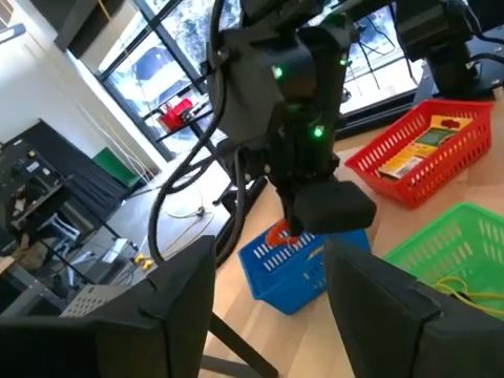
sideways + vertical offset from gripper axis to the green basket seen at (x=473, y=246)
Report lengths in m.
Right 0.208 metres, then down 0.099 metres

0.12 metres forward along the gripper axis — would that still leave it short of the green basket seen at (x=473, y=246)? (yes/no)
Yes

